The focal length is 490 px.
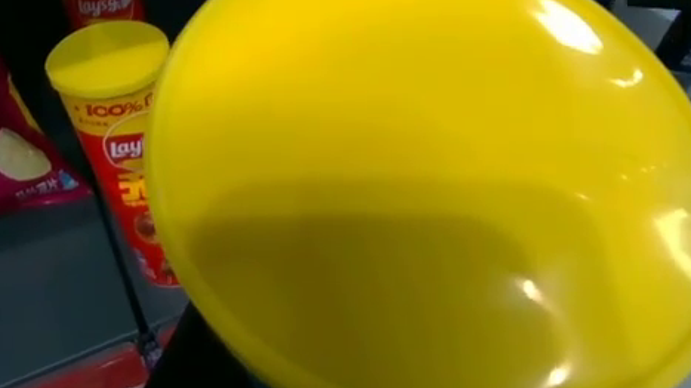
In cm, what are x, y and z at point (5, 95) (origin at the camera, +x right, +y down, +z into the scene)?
(-30.9, -8.9, 42.7)

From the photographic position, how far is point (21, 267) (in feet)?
1.328

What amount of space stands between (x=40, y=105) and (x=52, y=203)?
0.378ft

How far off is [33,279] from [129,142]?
0.207 m

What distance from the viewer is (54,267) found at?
408 mm

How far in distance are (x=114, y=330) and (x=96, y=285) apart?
4.8 centimetres

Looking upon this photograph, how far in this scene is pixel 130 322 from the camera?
1.262 ft

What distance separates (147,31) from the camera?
11.61 inches

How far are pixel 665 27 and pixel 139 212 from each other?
809 mm

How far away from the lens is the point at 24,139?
423 millimetres

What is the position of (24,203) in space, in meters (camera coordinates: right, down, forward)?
(-0.298, 0.009, 0.433)

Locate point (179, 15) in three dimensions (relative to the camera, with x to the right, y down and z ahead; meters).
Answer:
(-0.178, -0.190, 0.522)

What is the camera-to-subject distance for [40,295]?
15.30 inches

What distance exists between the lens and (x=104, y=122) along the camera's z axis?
27.2 cm

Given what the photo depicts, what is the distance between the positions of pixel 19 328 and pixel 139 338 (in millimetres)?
96

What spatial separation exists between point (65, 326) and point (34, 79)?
268 millimetres

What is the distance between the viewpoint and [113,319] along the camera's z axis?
0.383 metres

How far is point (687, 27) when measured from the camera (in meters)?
0.687
